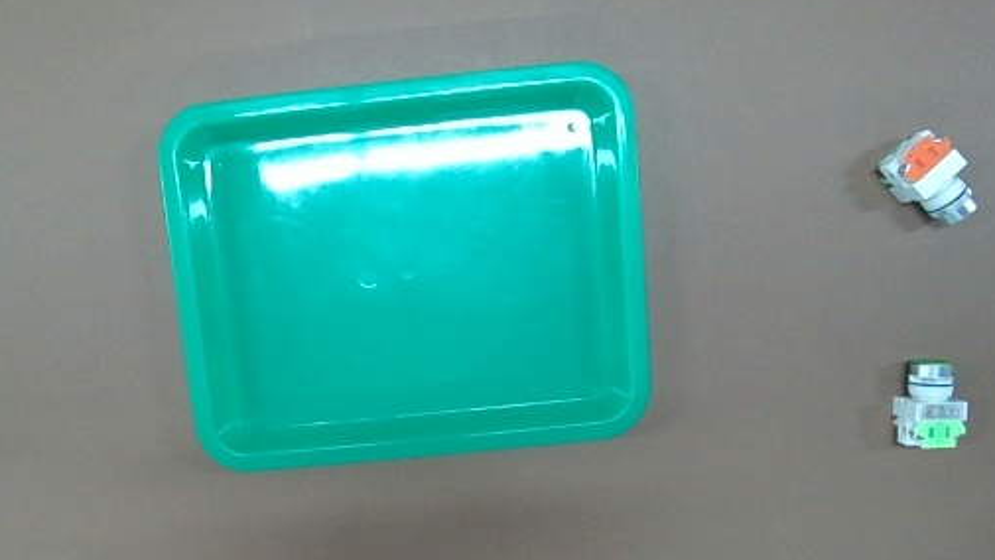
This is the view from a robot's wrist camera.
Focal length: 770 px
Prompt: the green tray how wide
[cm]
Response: 32.9 cm.

